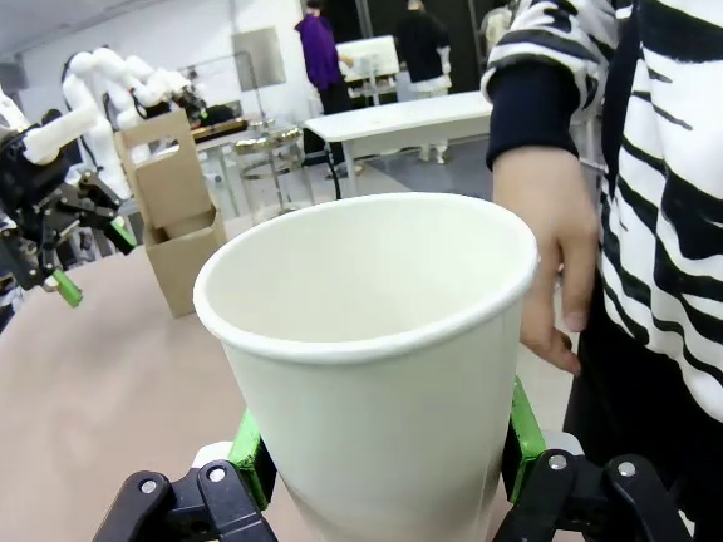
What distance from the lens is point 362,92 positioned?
480.7 centimetres

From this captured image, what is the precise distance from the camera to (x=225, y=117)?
7.011 feet

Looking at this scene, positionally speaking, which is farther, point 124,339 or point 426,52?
point 426,52

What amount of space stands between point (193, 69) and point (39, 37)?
228.3 centimetres

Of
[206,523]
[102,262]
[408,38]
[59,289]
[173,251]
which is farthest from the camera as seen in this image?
[408,38]

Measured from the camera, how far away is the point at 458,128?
154.5cm

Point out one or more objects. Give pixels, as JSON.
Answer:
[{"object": "white cup", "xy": [373, 348]}]

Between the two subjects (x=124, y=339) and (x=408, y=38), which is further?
(x=408, y=38)

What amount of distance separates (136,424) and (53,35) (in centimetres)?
662.2

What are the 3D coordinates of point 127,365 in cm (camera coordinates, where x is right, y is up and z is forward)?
(-25.0, -10.0, 43.8)

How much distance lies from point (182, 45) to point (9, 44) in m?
2.383

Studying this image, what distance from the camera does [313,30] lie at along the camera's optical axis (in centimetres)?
370.5

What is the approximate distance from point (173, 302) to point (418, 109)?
4.720 feet

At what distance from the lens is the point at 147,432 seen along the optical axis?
34.0 centimetres

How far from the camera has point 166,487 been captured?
0.088 meters

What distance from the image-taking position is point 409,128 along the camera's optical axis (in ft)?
4.902

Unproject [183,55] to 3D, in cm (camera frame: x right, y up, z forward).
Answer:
(-232.7, 284.5, 526.2)

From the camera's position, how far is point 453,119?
1.488 meters
